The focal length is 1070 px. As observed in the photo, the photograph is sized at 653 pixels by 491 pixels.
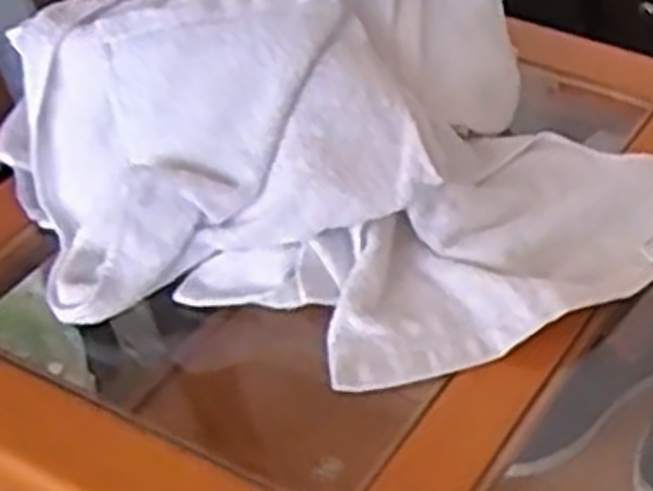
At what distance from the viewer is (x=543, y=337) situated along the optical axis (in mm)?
656

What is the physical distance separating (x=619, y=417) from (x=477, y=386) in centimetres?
36.0

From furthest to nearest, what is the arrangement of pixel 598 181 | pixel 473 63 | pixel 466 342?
1. pixel 473 63
2. pixel 598 181
3. pixel 466 342

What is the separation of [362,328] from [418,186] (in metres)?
0.10

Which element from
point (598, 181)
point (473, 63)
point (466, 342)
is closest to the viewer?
point (466, 342)

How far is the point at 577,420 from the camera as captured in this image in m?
0.98

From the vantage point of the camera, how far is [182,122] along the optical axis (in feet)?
2.40

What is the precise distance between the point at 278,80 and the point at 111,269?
165mm

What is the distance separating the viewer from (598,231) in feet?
2.34

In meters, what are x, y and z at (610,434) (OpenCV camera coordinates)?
(0.263, 0.175, 0.959)

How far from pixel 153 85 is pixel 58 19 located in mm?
117

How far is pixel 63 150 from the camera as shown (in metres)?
0.78

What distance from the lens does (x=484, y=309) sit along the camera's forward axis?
2.227 feet

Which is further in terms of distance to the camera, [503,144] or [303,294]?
[503,144]

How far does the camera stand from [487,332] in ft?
2.20

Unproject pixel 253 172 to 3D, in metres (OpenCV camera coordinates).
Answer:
(-0.044, -0.046, 0.725)

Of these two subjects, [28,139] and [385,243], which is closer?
[385,243]

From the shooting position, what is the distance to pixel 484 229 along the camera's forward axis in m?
0.73

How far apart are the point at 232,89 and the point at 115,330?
17.8 cm

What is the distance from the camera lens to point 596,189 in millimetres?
742

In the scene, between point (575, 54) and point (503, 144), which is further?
point (575, 54)

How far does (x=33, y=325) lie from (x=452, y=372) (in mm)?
655

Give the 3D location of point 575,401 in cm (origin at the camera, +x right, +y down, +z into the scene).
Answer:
(23.5, 14.7, 98.6)
